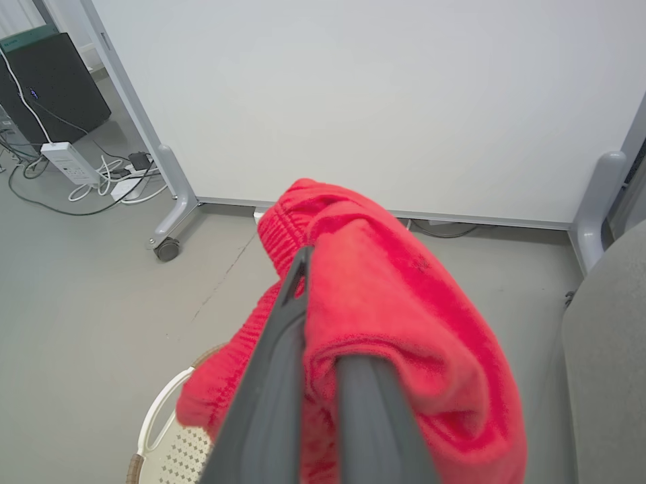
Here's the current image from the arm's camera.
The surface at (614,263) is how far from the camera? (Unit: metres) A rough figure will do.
About 0.35 m.

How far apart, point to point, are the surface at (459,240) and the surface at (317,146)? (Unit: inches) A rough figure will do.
Roughly 15 in.

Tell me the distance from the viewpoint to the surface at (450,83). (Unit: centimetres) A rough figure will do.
Roughly 53 cm from the viewpoint.

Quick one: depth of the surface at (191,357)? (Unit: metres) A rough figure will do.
The camera is 0.65 m from the surface at (191,357).

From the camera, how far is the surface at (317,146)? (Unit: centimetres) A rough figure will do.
About 70 cm from the camera.

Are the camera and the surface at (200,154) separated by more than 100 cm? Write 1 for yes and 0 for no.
0

